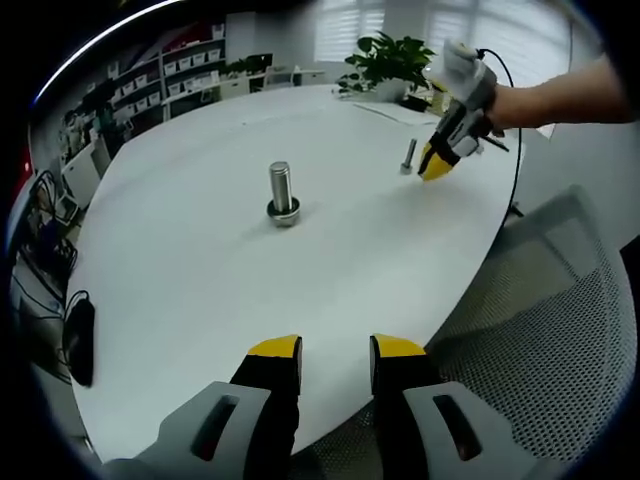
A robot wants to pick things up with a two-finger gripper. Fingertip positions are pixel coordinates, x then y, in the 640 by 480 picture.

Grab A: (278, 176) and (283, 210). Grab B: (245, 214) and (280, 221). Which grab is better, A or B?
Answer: A

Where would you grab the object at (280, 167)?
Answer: [[266, 189], [297, 194]]

